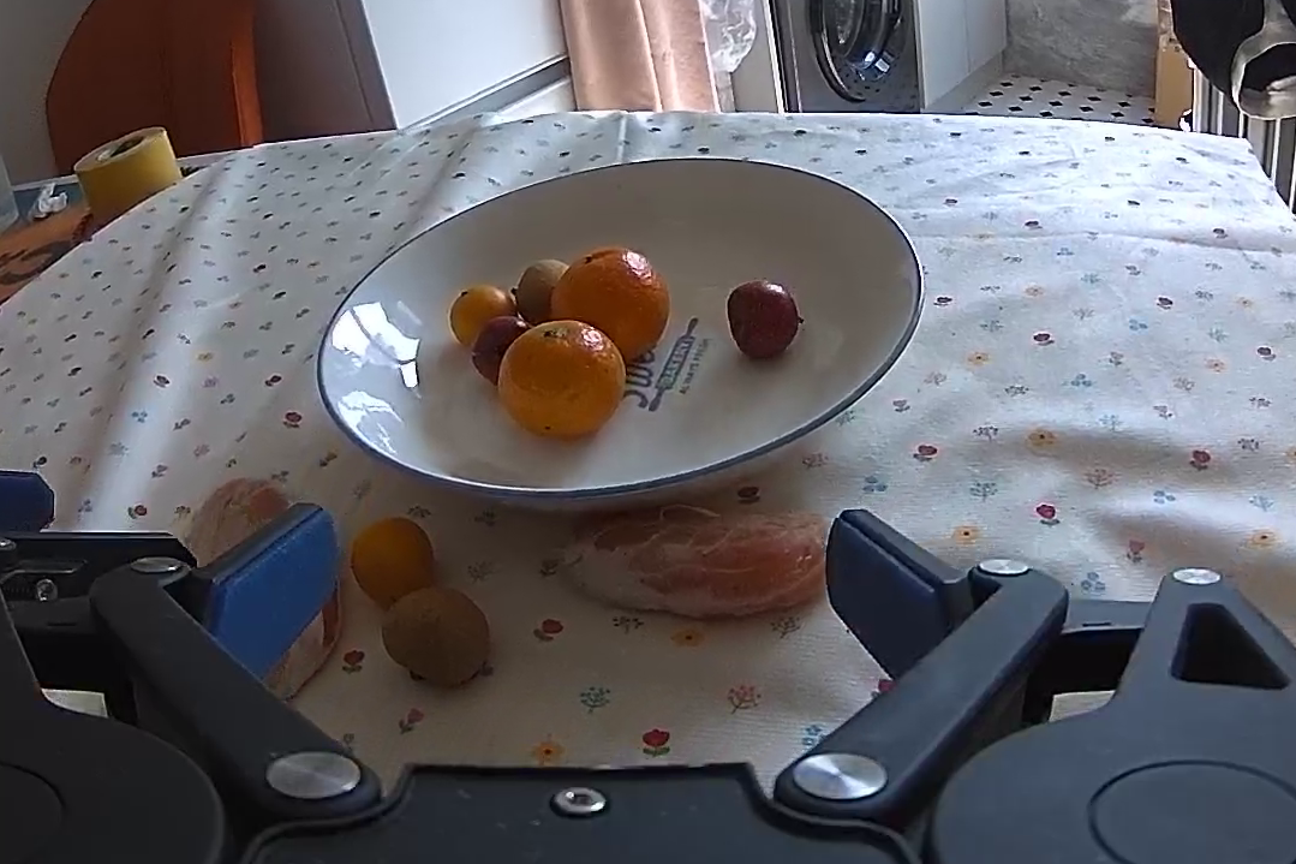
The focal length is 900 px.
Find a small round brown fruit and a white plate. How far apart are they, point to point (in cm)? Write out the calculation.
Small round brown fruit: pixel (763, 314), depth ≈ 30.0 cm
White plate: pixel (703, 411), depth ≈ 28.9 cm
Offset across the image ≈ 3.8 cm
Depth offset = 30.0 - 28.9 = 1.1 cm
Distance = sqrt(offset across the image^2 + depth offset^2) = sqrt(3.8^2 + 1.1^2) = 4.0 cm
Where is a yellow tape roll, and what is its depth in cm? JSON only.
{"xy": [135, 167], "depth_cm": 60.4}
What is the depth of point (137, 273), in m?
0.506
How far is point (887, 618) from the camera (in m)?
0.108
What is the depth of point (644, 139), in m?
0.519
